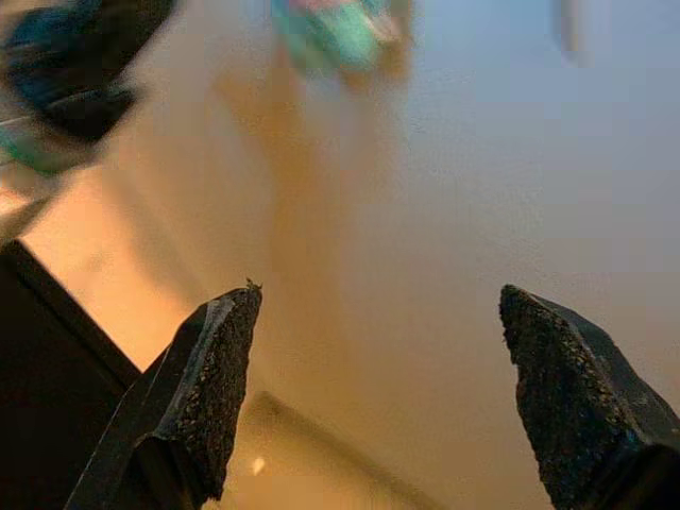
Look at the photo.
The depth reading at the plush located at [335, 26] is 0.250 meters.
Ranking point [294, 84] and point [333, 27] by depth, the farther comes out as point [294, 84].
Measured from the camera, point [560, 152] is 0.205 meters away.
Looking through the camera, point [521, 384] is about 0.101 meters away.
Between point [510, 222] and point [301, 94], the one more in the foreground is point [510, 222].
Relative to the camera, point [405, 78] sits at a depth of 0.240 meters.
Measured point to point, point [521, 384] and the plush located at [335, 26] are 0.226 meters apart.
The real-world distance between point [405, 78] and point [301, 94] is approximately 0.087 meters.
